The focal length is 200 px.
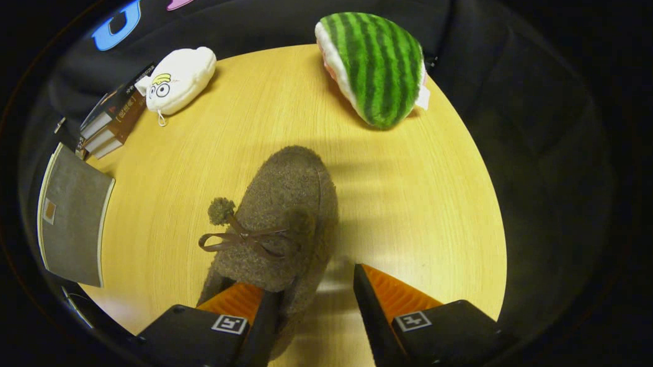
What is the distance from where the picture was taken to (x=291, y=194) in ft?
0.470

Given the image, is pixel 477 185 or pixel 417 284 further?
pixel 477 185

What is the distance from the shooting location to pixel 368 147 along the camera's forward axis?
0.790 feet

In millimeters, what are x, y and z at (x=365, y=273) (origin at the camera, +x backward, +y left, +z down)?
(-126, -27, 70)

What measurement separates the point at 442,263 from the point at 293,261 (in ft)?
0.525

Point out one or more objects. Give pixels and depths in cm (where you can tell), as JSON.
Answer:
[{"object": "watermelon-slice plush", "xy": [376, 65], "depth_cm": 19.0}, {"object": "grey flat-topped box", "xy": [72, 217]}, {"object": "brown fuzzy shoe", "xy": [283, 217], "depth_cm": 13.1}, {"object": "white plush pouch", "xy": [177, 81], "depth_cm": 25.6}]

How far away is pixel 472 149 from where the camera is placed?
0.761ft

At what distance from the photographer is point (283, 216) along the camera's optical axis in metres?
0.132

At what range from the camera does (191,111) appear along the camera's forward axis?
31.0cm

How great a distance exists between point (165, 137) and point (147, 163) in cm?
6.6

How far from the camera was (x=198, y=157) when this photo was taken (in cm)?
25.3

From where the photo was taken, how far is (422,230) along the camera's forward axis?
19.2 centimetres

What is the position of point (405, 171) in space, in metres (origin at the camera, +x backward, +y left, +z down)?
(-0.223, -0.091, -0.016)

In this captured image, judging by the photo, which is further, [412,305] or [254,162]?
[254,162]

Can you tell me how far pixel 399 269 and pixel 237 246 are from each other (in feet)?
0.501

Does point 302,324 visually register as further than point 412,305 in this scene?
Yes

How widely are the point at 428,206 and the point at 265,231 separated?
171mm

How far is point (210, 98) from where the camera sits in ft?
1.051
